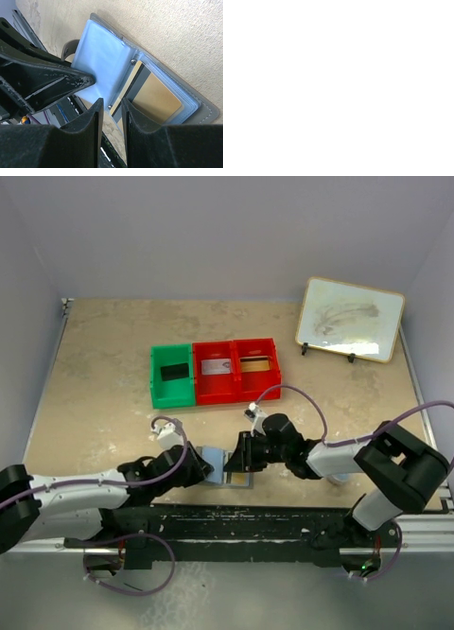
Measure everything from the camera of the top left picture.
From the viewpoint of this photo, the gold credit card @ (155, 96) is 12.1 centimetres away.
In this image, the depth of the surface at (127, 58) is roughly 13.4 centimetres.
Checking the surface at (24, 107) against the surface at (132, 14), the farther from the camera turns out to be the surface at (24, 107).
From the viewpoint of this photo, the surface at (16, 95) is 14.4 centimetres away.
The range from the camera to the surface at (26, 44) is 15.3 centimetres.
